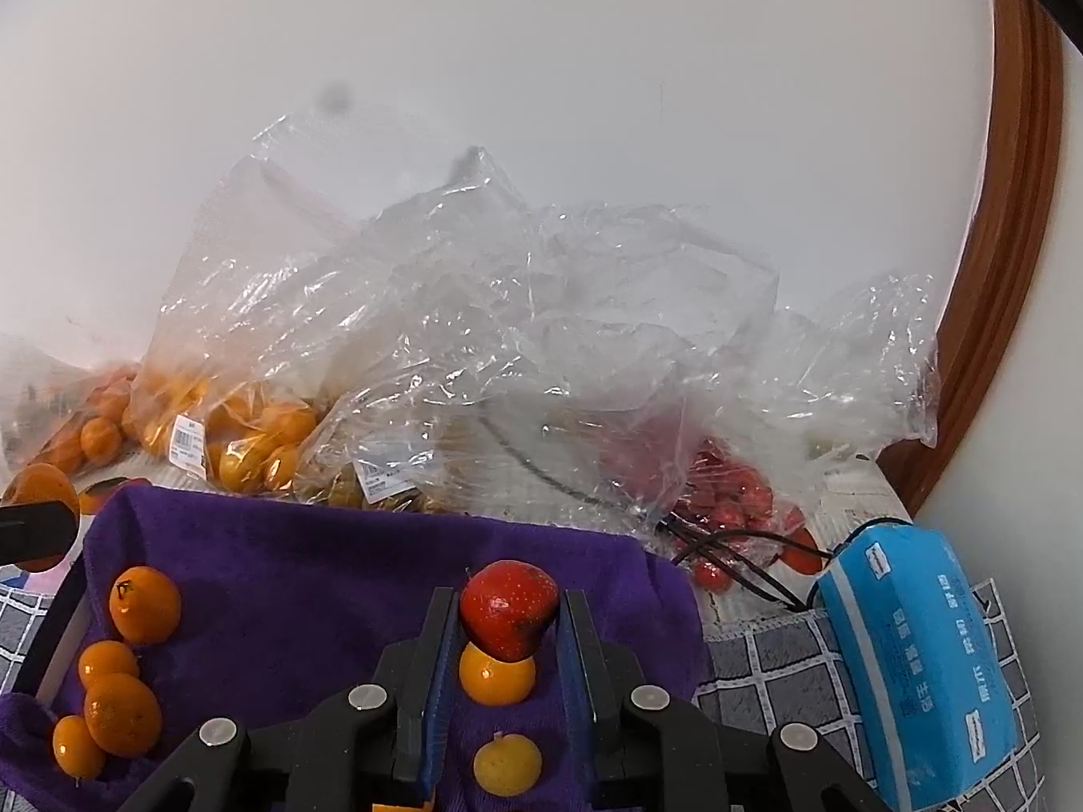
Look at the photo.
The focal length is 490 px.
Query: Would a robot be mistaken if it reported that the blue packet located at <915, 640> appears left of the round orange fruit located at <141, 597> in the camera image?
Result: Yes
Query: To push the blue packet located at <915, 640> away from the red fruit located at <506, 600>, should I put my hand on the left or right side of the blue packet located at <915, 640>, as seen from the camera?
Result: Left
Query: Where, left or right, would the purple cloth located at <297, 597> be in a left-right mirrored copy of the picture?
Result: Right
Query: From the camera's viewpoint, on which side of the red fruit located at <506, 600> is the round orange fruit located at <141, 597> not located: right or left?
Result: Right
Query: Under the convention that brightness falls off with distance from the lens in a depth image, which object shows up more brightly, the round orange fruit located at <141, 597> or the red fruit located at <506, 600>?
Result: The red fruit
